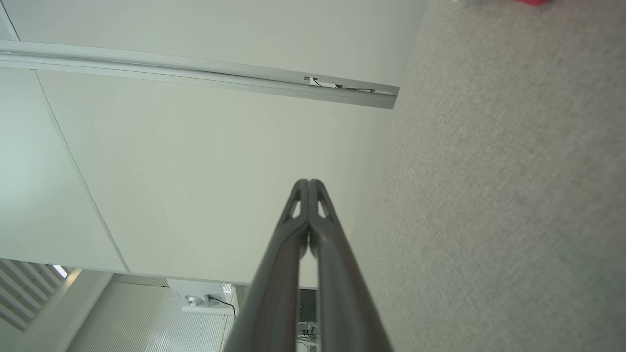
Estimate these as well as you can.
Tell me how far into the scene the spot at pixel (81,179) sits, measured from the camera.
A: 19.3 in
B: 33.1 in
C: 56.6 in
B
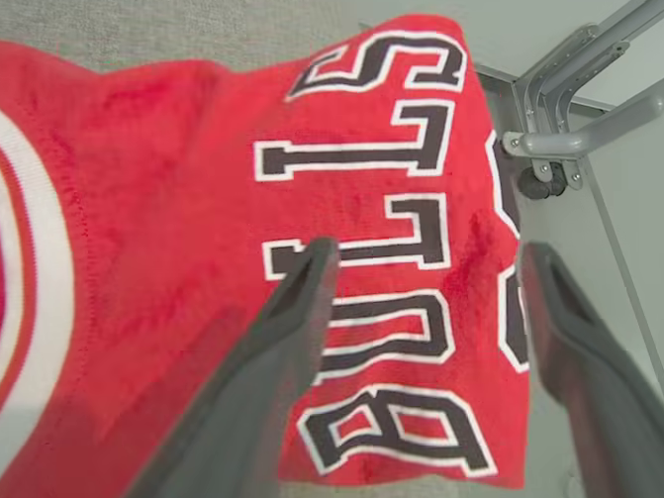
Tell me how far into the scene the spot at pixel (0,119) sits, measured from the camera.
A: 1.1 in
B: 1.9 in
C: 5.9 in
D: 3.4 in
C
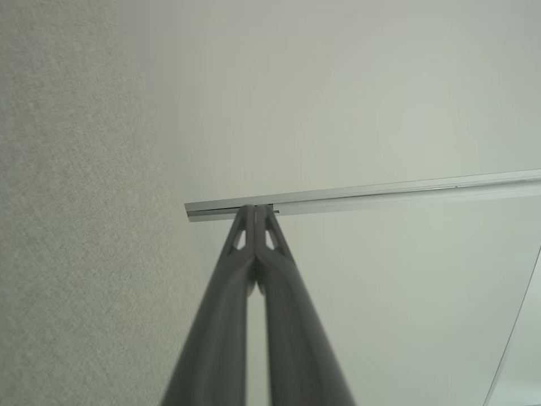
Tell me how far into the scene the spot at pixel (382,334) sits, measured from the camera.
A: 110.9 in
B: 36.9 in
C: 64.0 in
B
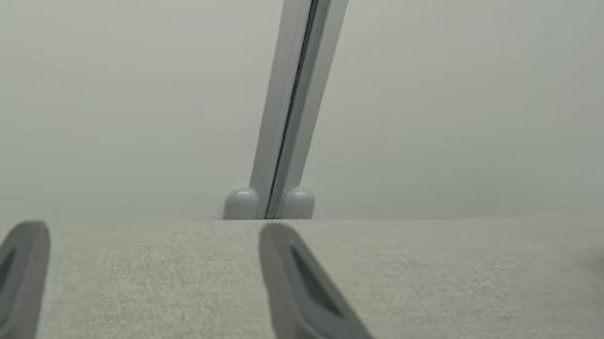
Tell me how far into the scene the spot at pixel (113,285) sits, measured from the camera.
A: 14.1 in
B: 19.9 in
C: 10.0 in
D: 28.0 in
C
